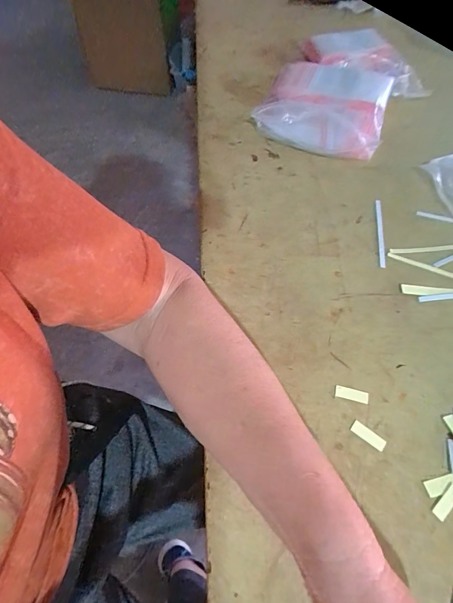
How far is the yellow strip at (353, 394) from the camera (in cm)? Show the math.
Edges: (334, 390), (368, 399)
Actual span ≈ 3.0 cm
Apparent span = √((368 - 334)² + (399 - 390)²) = 35 px
Focal length ≈ 360 px
Depth = focal length · actual span / apparent span = 360 · 3.0 / 35 = 30.9 cm
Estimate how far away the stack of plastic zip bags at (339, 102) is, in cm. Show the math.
Edges: (376, 31), (277, 141)
Actual span ≈ 18.9 cm
Apparent span = √((376 - 277)² + (141 - 31)²) = 148 px
Depth = focal length · actual span / apparent span = 360 · 18.9 / 148 = 46.0 cm
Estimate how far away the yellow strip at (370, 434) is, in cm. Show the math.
Edges: (352, 424), (385, 448)
Actual span ≈ 3.2 cm
Apparent span = √((385 - 352)² + (448 - 424)²) = 41 px
Depth = focal length · actual span / apparent span = 360 · 3.2 / 41 = 28.1 cm
